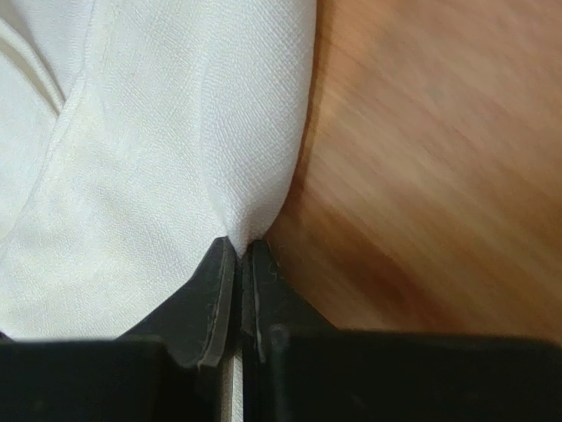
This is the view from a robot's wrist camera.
(1) Check the photo: how much farther is the spot at (x=91, y=244) than the spot at (x=202, y=209), in centimetres? Leave out the unit.
Solution: 4.8
(2) From where the camera is, is the spot at (x=463, y=53) the more distant one compared to the spot at (x=226, y=66)? Answer yes or no.
Solution: no
(3) Does the spot at (x=414, y=161) lie beyond 5 centimetres of the camera? Answer yes or no.
Solution: yes
(4) I want to know how far the spot at (x=360, y=291) is from the camera. [centimetres] Leave out the unit.
Solution: 13.4
(5) Please report the distance between the lens and the spot at (x=476, y=353). [centimetres] Leave out the unit.
Solution: 3.5
(6) How far are the spot at (x=226, y=66) and the spot at (x=476, y=353) from each other, in centimetres? Leave out the unit.
Solution: 11.2
